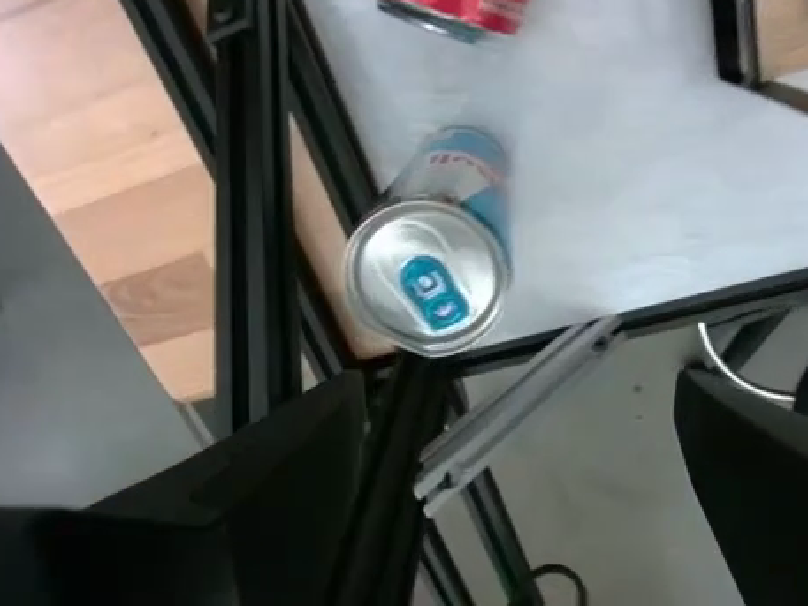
In the camera on the hand, the can at (464,4) is how much up or down from the gripper center line?
A. up: 84mm B. down: 84mm
A. up: 84mm

Looking down from my wrist, is the can at (464,4) off to my left?
A. No B. Yes
B. Yes

Determine the axial distance between the fingertips and the can at (464,4).
A. 132mm B. 262mm
A. 132mm

